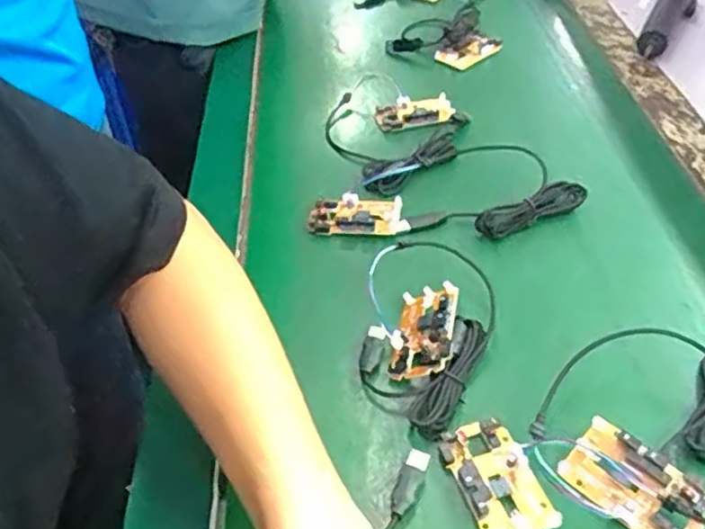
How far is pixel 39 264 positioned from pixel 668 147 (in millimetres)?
593

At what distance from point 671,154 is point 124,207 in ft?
1.750

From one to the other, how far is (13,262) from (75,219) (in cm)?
4.0

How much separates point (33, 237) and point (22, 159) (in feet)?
0.122

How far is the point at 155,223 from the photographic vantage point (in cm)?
39.6

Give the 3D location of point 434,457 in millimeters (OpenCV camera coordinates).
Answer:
(52, 121, 425)

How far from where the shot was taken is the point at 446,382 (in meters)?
0.460

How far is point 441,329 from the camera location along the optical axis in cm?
47.6

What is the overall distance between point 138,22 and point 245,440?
0.671 meters

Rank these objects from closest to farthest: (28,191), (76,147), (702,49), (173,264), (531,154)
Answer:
(28,191)
(76,147)
(173,264)
(531,154)
(702,49)

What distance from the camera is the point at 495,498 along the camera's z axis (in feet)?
1.307

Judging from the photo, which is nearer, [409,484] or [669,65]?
[409,484]

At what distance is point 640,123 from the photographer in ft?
2.362

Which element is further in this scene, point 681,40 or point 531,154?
point 681,40

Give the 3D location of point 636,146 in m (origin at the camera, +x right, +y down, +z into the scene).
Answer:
(0.291, -0.121, 0.700)

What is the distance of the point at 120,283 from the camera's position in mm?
379

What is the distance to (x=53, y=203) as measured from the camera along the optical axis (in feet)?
1.112

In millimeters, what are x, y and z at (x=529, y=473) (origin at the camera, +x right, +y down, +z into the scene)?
(107, 127, 411)

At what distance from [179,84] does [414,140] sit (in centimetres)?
32.5

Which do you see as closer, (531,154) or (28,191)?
(28,191)

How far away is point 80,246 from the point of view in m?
0.353

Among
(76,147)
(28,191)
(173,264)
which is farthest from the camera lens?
(173,264)

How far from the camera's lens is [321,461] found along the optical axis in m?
0.358
